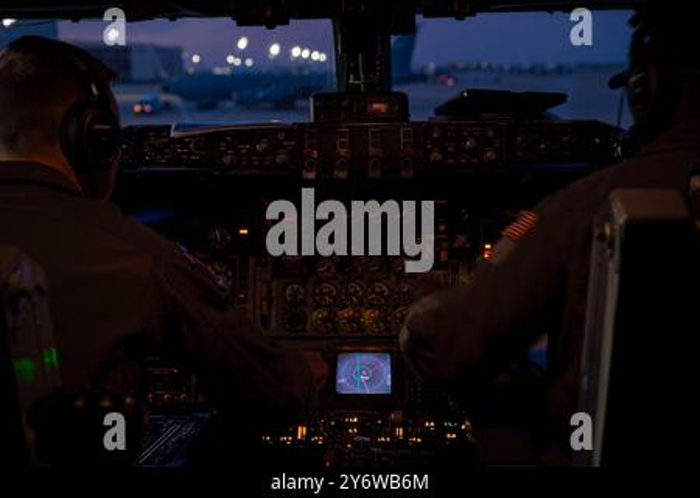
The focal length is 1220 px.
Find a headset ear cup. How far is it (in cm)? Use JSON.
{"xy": [73, 136], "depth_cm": 182.3}
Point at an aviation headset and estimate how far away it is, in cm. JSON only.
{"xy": [84, 112], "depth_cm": 183.3}
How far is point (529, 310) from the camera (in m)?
1.823
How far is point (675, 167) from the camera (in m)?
1.802
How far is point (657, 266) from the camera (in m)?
1.490
